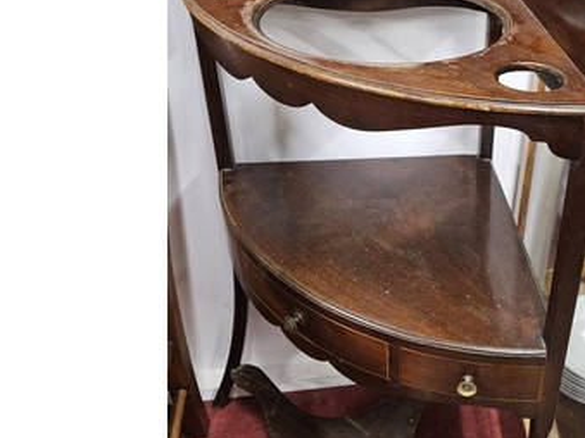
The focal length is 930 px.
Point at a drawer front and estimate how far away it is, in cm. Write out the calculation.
Location: (309, 319)
Opposite edges: (233, 262), (387, 373)
Size in the image = √((387 − 233)² + (373 − 262)²) = 190 px
True size ≈ 22.6 cm
Depth = focal length × true size ÷ size in the image = 930 × 22.6 ÷ 190 = 110.6 cm
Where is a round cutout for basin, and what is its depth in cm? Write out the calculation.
Location: (377, 25)
Opposite edges: (257, 21), (497, 21)
Size in the image = 497 − 257 = 240 px
True size ≈ 33.7 cm
Depth = focal length × true size ÷ size in the image = 930 × 33.7 ÷ 240 = 130.6 cm
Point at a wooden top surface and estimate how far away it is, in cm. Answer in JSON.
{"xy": [396, 80], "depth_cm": 91.7}
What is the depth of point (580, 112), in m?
0.892
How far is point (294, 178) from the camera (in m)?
1.314
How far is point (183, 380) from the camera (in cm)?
141.4
